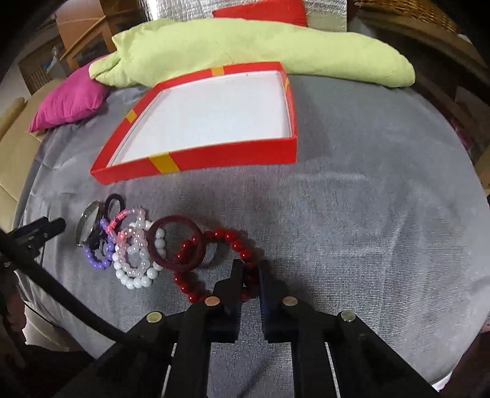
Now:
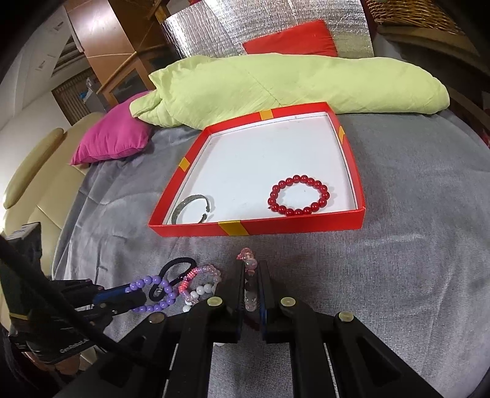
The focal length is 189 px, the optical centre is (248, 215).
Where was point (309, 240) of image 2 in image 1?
[238, 172]
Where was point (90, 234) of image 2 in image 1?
[42, 198]
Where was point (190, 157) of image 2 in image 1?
[137, 110]
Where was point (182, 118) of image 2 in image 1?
[137, 76]
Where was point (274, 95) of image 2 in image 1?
[229, 54]
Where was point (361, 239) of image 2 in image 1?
[295, 172]
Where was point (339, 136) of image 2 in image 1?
[285, 87]
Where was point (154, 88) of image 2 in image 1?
[115, 49]
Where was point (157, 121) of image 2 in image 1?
[113, 81]
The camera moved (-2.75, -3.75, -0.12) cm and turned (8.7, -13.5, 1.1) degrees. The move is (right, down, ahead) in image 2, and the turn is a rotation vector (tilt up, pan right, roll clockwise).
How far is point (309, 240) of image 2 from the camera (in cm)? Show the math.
In image 1: (238, 172)
Lens distortion: small
Without the rotation = (238, 172) rotated by (-8.7, 13.5, -1.1) degrees = (282, 201)
Shift in y = 201 - 240 = -39 px
Pixels from centre = 201 - 215 = -14 px
Depth = (focal length * move down - pixels from centre * move ahead) / shift = (189 * (-3.75) - (-14) * (-0.12)) / (-39) = (-708.75 - 1.68) / (-39) = -710.43 / (-39) = 18.2 cm
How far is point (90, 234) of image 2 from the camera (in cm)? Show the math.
In image 1: (42, 198)
Lens distortion: too large to triangulate
Estimated depth ~ 39.1 cm
